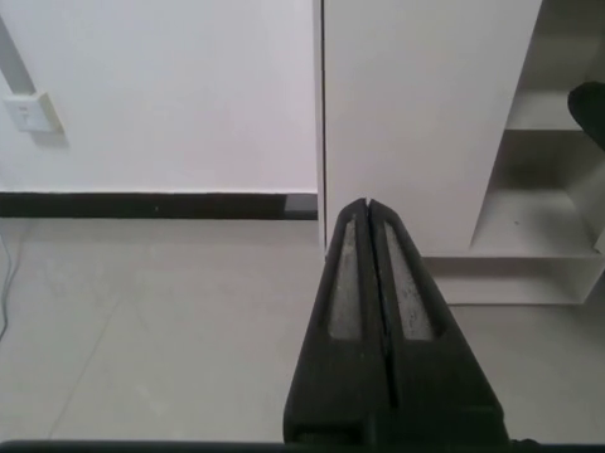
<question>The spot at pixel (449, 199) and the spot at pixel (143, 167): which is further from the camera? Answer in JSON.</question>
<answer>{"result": "spot at pixel (143, 167)"}</answer>
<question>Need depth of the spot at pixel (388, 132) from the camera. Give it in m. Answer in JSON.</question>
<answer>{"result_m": 0.486}</answer>
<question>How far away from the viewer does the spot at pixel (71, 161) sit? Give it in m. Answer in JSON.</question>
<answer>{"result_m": 0.825}</answer>
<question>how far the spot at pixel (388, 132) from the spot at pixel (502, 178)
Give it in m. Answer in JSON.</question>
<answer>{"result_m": 0.365}</answer>
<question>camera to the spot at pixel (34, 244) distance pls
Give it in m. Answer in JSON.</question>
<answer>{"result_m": 0.846}</answer>
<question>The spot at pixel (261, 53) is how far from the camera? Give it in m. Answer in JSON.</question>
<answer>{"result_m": 0.678}</answer>
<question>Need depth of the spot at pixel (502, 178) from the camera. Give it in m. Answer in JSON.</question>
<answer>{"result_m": 0.734}</answer>
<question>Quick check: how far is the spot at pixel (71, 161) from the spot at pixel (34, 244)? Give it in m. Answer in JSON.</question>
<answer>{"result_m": 0.184}</answer>
